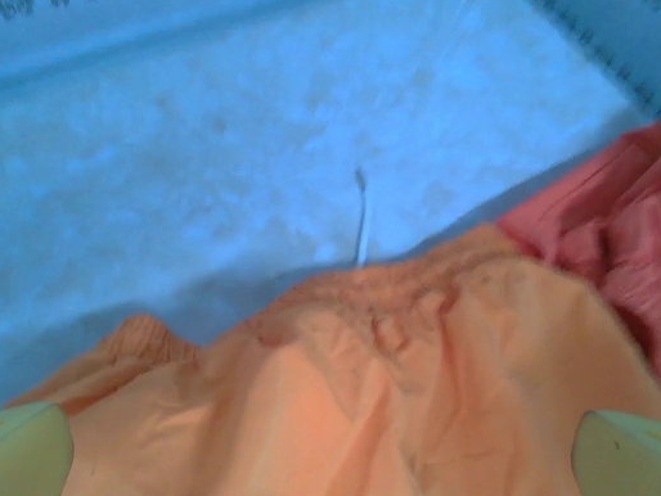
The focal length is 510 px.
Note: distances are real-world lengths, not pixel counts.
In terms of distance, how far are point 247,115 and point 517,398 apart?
0.907 ft

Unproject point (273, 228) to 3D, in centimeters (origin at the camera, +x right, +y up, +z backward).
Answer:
(-4.0, 1.4, -35.5)

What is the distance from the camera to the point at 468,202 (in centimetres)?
39.8

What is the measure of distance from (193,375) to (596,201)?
329 mm

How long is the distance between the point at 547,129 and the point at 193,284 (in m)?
0.334

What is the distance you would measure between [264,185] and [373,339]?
0.154 meters

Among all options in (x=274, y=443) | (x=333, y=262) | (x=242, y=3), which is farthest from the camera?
(x=242, y=3)

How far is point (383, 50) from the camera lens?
17.92 inches

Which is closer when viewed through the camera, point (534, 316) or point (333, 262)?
point (534, 316)

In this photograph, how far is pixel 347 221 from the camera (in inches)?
14.53

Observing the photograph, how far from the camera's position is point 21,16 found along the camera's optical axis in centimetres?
35.2

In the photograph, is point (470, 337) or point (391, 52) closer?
point (470, 337)

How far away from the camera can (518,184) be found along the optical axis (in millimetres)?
417

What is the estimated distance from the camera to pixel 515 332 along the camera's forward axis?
0.998ft

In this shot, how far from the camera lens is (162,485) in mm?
203

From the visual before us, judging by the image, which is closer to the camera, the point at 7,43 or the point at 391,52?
the point at 7,43

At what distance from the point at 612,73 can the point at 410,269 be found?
1.276 feet

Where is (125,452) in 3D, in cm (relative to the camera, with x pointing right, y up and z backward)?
(-8.5, -8.5, -20.6)

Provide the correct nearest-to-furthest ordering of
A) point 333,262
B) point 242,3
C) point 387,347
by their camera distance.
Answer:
point 387,347 < point 333,262 < point 242,3

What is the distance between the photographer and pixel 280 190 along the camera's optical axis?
36.9 centimetres

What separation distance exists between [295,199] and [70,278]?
0.519 feet

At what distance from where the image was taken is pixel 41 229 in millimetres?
321

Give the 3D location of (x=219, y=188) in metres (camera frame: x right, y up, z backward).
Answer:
(-0.079, 0.043, -0.360)
